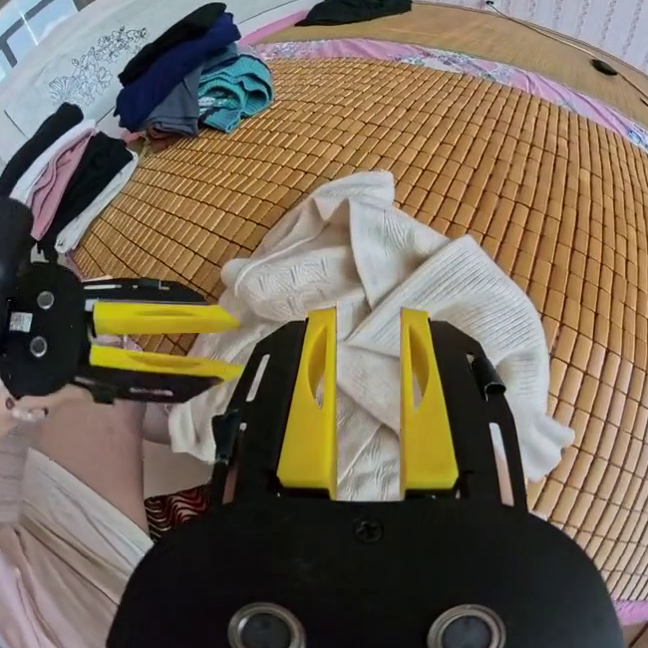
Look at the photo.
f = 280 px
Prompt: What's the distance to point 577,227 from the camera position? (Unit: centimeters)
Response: about 29.8 cm

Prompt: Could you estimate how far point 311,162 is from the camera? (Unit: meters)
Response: about 0.459 m

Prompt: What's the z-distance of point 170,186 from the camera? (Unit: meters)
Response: about 0.542 m

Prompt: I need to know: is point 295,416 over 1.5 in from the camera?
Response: yes

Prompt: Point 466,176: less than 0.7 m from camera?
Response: yes

